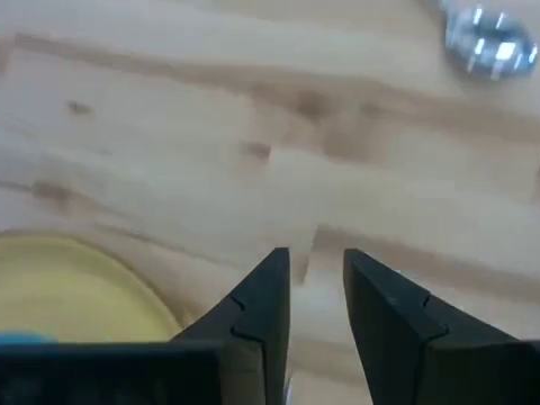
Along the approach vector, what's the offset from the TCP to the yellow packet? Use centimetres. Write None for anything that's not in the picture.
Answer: None
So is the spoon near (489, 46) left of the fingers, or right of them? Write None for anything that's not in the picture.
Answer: right
